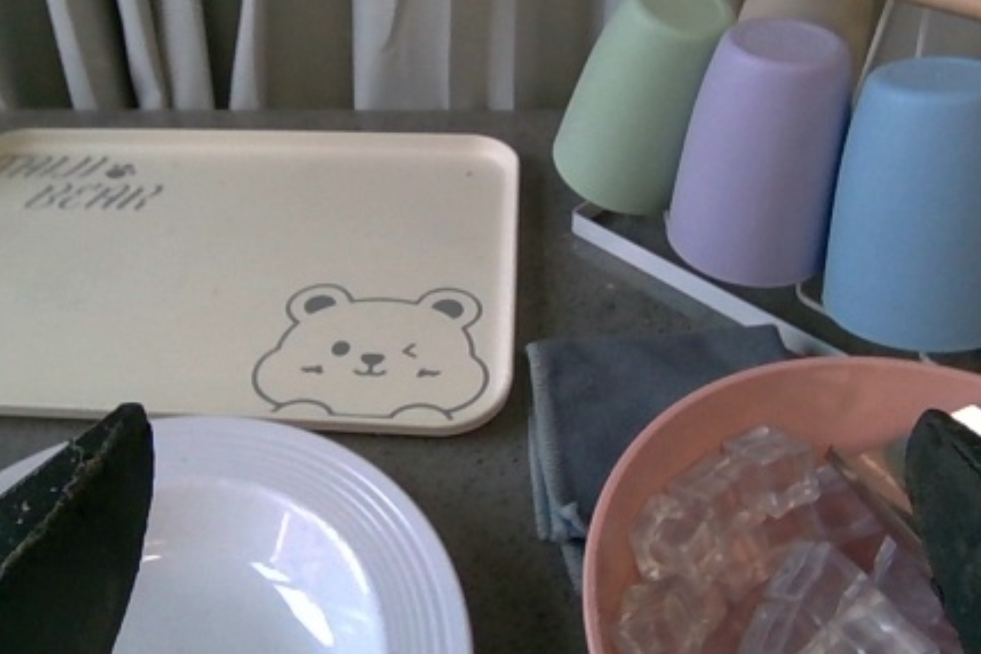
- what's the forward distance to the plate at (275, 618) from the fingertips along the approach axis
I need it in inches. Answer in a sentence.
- Along the tool axis, the plate at (275, 618) sits beyond the tool tip by 5.5 inches.
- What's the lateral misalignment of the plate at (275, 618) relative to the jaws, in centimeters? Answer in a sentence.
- To be in line with the plate at (275, 618), the fingertips should slide 7.4 centimeters to the left.
